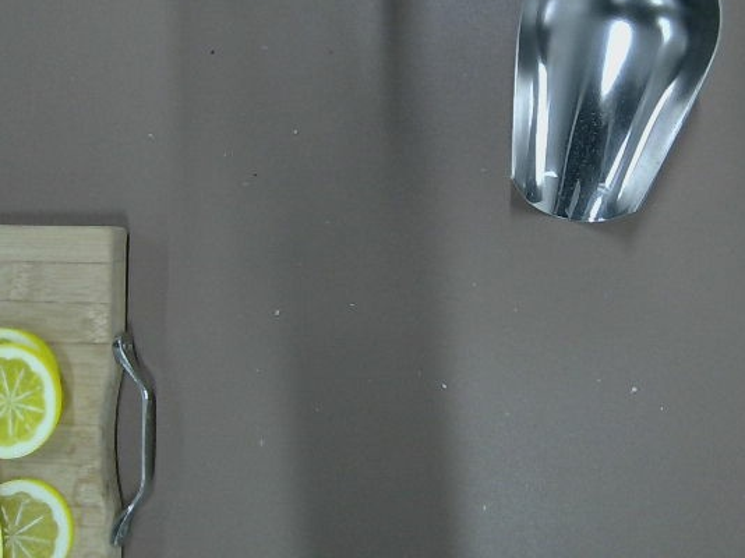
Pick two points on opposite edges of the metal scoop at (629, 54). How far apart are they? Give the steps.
Physical size ≈ 9.3 cm
Opposite edges: (518, 45), (710, 62)
Apparent size = √((710 - 518)² + (62 - 45)²) = 193 px
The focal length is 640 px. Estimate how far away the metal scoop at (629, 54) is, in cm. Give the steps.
Distance from the camera = focal length · physical size / apparent size = 640 · 9.3 / 193 = 30.8 cm
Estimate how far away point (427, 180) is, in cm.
36.1
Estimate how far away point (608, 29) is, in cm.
32.3
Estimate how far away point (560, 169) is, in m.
0.34
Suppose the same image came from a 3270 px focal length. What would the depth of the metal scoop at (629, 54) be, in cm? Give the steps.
Distance from the camera = focal length · physical size / apparent size = 3270 · 9.3 / 193 = 157.6 cm
